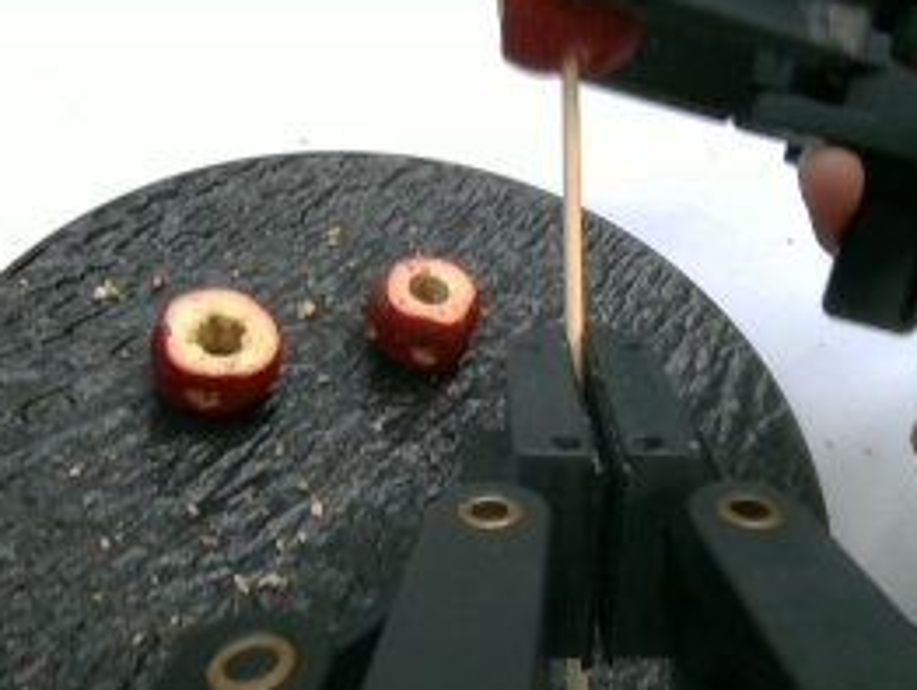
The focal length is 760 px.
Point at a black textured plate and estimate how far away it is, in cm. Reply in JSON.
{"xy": [92, 516], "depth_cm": 15.6}
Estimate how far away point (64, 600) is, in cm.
14.2
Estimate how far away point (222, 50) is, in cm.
30.8
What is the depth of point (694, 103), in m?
0.136
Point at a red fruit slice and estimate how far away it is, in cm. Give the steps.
Pixel: (218, 337)
Edges: (152, 350), (281, 350)
Size in pixels = 281 - 152 = 129 px
Real size ~ 2.8 cm
Depth = focal length * real size / size in pixels = 760 * 2.8 / 129 = 16.5 cm
